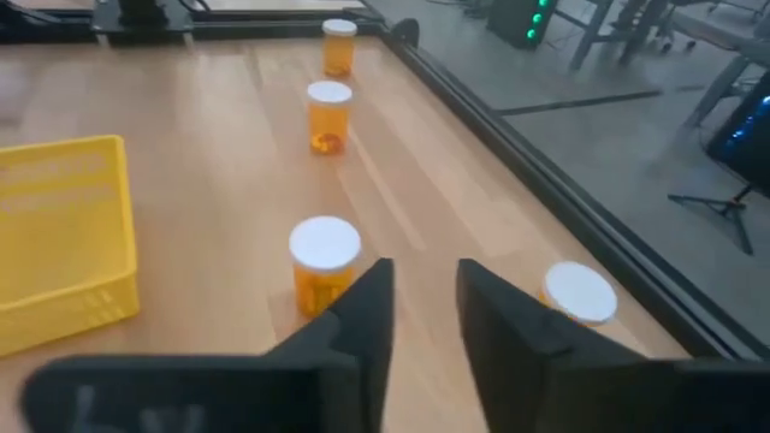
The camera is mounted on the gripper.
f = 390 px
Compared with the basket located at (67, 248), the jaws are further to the right in the image.
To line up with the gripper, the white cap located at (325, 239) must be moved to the right in this image.
